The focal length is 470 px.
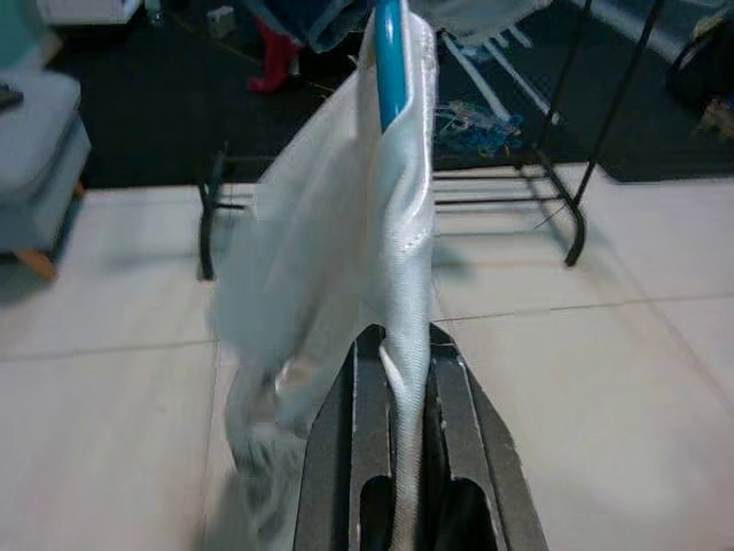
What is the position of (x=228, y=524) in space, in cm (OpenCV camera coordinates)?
(-22.7, 40.1, 73.3)

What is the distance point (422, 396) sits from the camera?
0.08 m

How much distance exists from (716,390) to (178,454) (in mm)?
1070

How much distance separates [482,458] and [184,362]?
930mm

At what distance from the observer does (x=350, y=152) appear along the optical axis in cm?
14.4

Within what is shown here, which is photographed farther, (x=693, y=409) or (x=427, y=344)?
(x=693, y=409)

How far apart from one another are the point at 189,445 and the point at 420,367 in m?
0.85

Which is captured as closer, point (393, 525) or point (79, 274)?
point (393, 525)

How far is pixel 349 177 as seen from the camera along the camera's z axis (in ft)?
0.48

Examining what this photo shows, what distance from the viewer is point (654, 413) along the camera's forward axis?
3.051ft

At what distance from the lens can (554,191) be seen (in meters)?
1.39

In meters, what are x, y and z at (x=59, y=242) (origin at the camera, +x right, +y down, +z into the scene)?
(-0.723, -0.069, 1.066)

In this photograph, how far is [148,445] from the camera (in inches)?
31.48

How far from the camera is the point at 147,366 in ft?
2.91

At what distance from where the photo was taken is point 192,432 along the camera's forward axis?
32.40 inches

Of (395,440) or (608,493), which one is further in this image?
(608,493)

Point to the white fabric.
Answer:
(345, 241)

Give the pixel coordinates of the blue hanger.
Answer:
[390, 59]

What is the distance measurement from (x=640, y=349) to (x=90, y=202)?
53.89 inches
